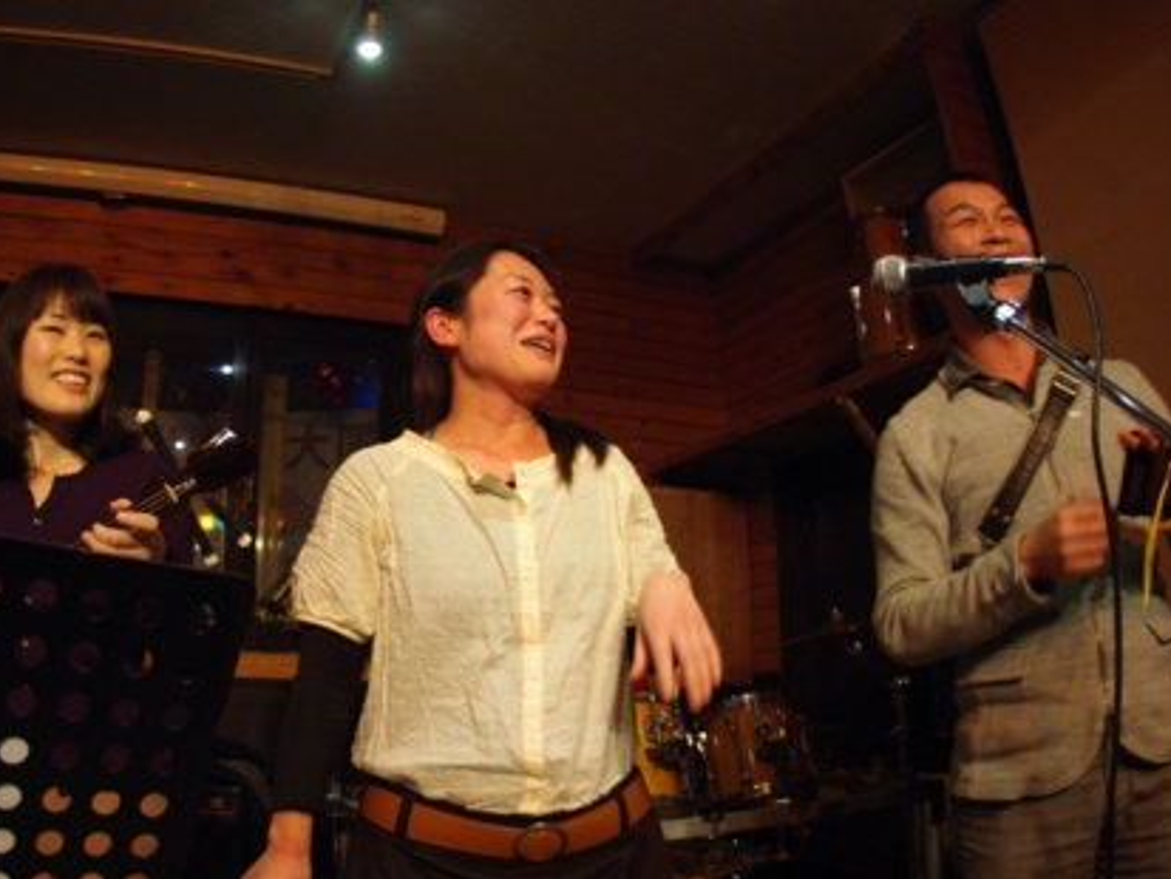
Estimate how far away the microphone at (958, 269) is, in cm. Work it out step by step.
Edge pixels: (872, 271), (1043, 271)
Actual span across the line of sight ≈ 20.0 cm
Span in the image = 1043 − 872 = 171 px
Focal length ≈ 980 px
Depth = focal length × actual span ÷ span in the image = 980 × 20.0 ÷ 171 = 114.6 cm
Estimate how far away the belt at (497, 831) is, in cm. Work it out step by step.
Edge pixels: (361, 816), (650, 801)
Actual span across the line of sight ≈ 32.3 cm
Span in the image = √((650 − 361)² + (816 − 801)²) = 289 px
Depth = focal length × actual span ÷ span in the image = 980 × 32.3 ÷ 289 = 109.5 cm
